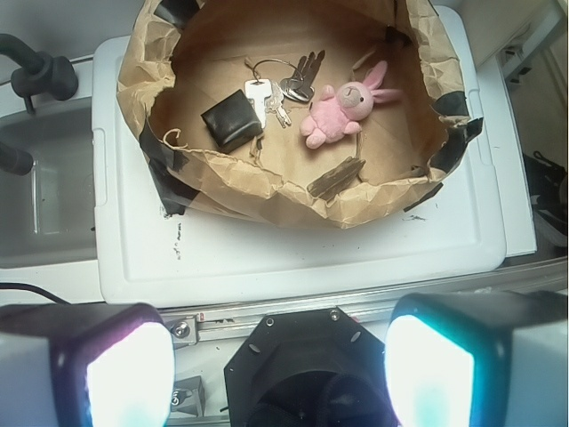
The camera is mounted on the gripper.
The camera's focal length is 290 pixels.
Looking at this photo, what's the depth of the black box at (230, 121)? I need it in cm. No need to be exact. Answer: 28
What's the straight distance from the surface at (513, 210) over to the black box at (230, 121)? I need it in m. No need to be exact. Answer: 0.31
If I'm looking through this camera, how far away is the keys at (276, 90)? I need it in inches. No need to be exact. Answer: 12
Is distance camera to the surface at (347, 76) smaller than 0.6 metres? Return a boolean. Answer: True
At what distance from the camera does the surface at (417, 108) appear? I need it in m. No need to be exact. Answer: 0.30
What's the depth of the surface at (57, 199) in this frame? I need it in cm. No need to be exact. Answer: 32
